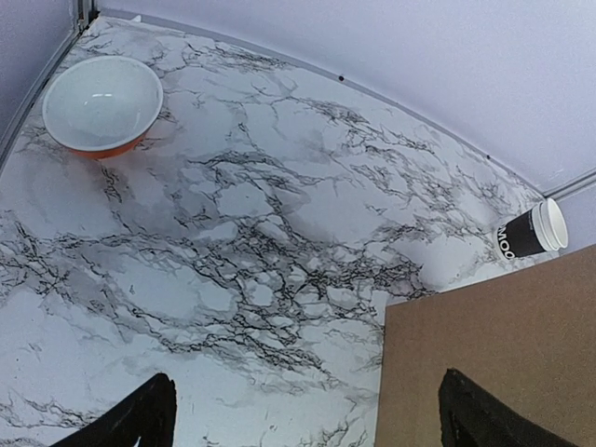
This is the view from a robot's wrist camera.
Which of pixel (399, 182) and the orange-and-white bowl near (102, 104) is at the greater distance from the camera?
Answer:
pixel (399, 182)
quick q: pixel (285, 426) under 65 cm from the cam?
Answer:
Yes.
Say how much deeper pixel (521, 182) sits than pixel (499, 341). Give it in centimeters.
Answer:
46.5
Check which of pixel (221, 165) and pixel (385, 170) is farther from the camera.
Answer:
pixel (385, 170)
